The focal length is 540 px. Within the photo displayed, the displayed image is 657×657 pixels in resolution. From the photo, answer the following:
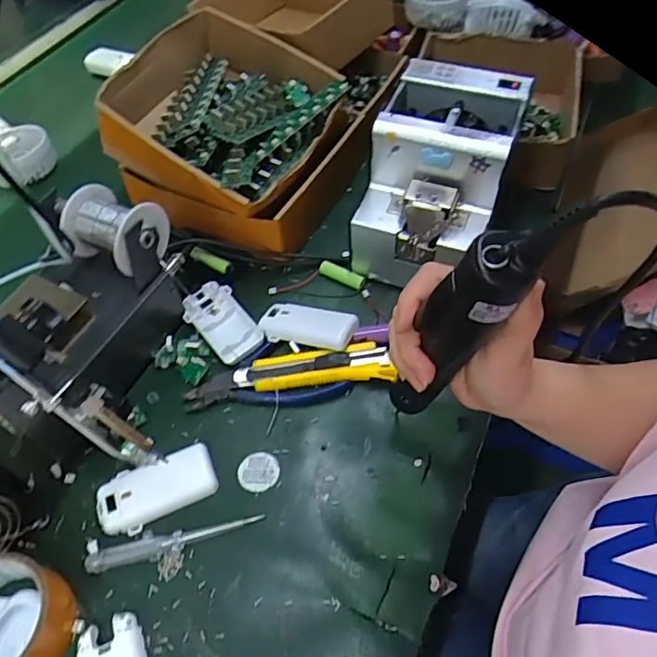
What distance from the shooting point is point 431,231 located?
1.612 feet

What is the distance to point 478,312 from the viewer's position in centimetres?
28.5

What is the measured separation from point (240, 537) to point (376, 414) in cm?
15.2

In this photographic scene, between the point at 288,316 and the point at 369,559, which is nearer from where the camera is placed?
the point at 369,559

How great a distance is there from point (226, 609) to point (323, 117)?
0.476 meters

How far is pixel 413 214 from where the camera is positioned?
19.56 inches

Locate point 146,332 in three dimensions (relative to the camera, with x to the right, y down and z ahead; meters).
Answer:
(-0.179, 0.004, 0.531)

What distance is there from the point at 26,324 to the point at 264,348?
21.7cm

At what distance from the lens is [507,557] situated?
0.504m

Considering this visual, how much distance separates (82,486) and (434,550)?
11.50 inches

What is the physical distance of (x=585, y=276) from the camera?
92.1cm

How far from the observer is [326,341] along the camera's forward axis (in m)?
0.504

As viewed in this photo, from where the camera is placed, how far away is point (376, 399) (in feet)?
1.598

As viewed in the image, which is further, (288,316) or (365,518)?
(288,316)

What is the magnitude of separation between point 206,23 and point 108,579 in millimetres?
557

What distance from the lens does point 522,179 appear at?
622 millimetres

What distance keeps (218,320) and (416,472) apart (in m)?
0.238

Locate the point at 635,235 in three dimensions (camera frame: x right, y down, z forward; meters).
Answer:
(0.510, -0.155, 0.899)

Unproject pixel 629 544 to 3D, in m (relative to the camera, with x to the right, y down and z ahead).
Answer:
(0.175, 0.126, 0.315)

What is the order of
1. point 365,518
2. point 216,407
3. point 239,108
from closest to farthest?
point 365,518 < point 216,407 < point 239,108

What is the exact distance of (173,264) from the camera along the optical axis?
52.6cm

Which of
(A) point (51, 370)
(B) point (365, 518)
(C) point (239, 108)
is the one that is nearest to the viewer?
(A) point (51, 370)
